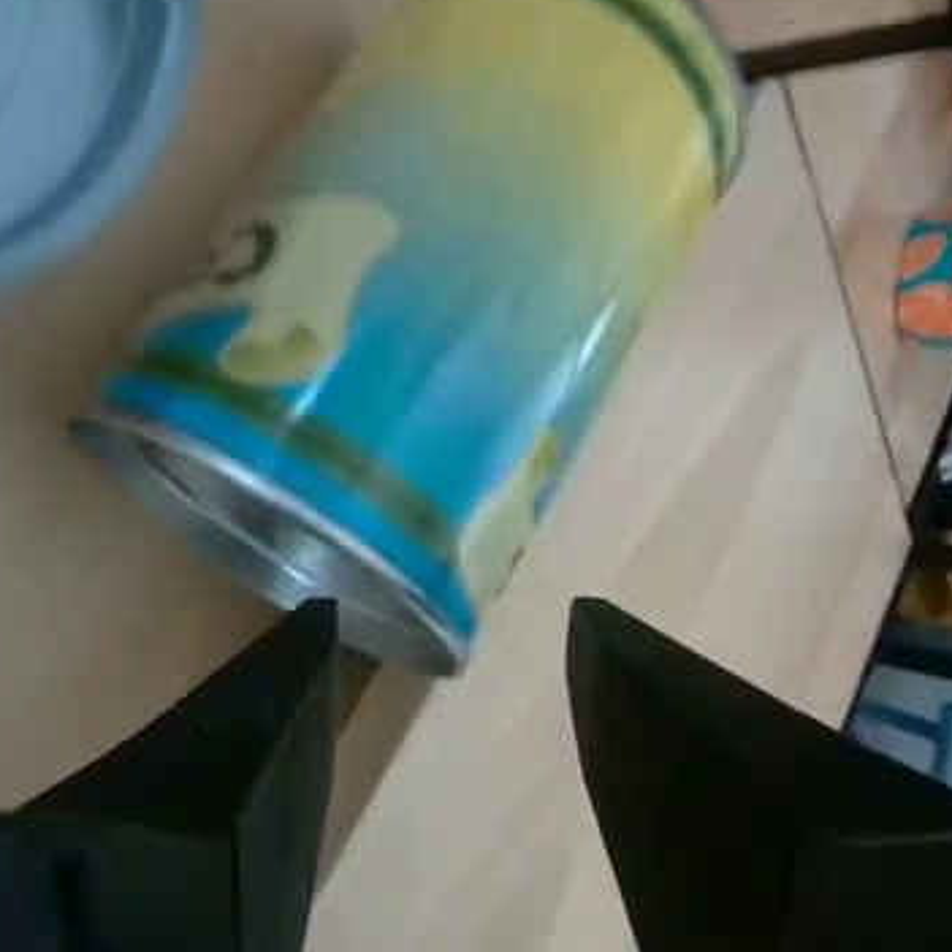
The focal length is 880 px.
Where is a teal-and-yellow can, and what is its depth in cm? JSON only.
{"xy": [351, 397], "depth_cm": 10.4}
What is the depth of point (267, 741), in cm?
6.9
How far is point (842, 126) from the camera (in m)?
0.326
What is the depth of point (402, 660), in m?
0.135
